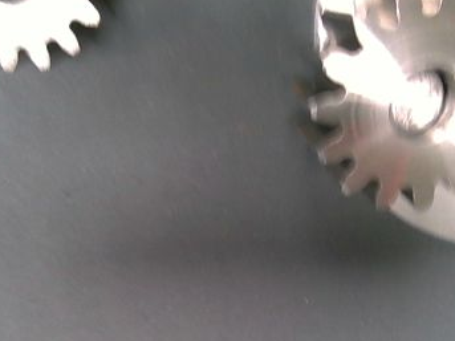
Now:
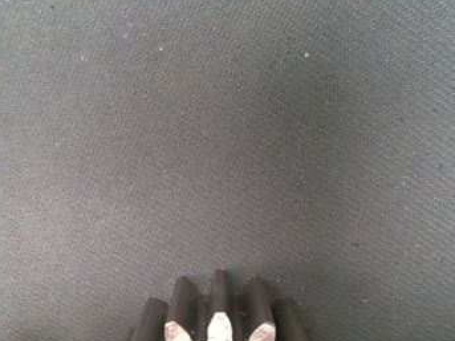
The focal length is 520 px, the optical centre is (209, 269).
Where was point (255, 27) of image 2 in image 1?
out of view
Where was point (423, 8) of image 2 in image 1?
out of view
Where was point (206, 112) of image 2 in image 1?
out of view
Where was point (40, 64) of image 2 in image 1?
out of view
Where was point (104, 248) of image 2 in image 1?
out of view
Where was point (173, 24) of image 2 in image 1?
out of view
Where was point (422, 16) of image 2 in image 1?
out of view
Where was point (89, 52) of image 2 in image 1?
out of view
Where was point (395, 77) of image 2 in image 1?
out of view
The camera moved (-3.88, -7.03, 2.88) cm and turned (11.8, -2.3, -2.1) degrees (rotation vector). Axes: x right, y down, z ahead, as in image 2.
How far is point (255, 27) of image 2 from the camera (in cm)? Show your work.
Same point in image 1: out of view, so can't triangulate
Depth by eye ≈ 9.8 cm
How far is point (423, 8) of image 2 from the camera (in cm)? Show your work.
Same point in image 1: out of view, so can't triangulate
Depth by eye ≈ 9.7 cm
